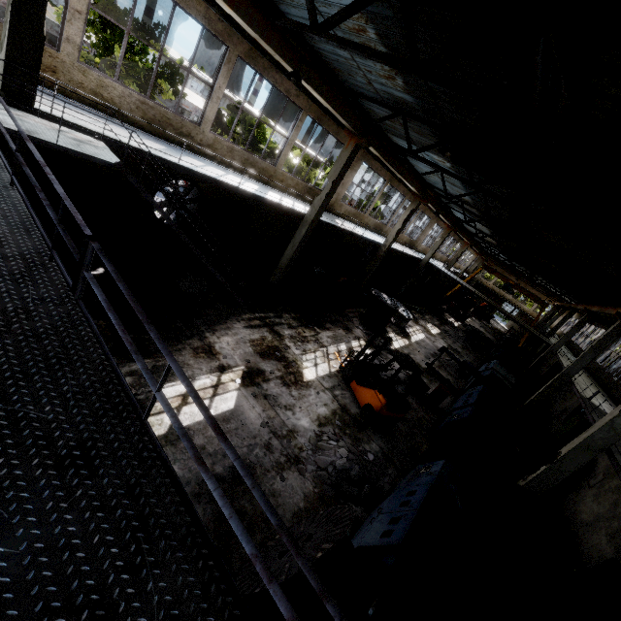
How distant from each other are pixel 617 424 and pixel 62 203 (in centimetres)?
1252

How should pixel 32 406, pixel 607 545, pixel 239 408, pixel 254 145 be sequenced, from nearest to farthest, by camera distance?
pixel 32 406, pixel 239 408, pixel 607 545, pixel 254 145

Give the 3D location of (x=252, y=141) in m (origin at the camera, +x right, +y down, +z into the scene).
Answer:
(-5.43, -15.92, 29.19)

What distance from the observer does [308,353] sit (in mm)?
12383

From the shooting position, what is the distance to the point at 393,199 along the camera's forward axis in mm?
71688

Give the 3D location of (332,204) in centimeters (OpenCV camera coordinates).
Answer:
(135, -656, 1916)

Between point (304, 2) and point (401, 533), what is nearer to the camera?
point (401, 533)

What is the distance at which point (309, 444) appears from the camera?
8.45 meters

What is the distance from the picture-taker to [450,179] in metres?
19.9

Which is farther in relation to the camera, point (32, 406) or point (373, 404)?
point (373, 404)

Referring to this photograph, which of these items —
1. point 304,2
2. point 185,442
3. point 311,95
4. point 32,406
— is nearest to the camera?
point 185,442

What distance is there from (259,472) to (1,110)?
8382 millimetres

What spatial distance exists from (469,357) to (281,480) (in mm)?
22840

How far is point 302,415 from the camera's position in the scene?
30.4 ft

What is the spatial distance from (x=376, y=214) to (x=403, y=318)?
127ft

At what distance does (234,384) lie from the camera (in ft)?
29.0

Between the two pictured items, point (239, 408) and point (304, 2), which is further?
point (304, 2)

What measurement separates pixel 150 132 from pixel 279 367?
350 inches

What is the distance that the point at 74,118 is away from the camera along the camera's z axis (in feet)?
23.5

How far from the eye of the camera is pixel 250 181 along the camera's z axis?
520 inches

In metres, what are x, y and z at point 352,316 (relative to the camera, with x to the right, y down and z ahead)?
(2.54, 0.38, 18.67)

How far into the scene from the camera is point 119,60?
28.5 feet

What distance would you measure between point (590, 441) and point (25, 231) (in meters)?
12.9
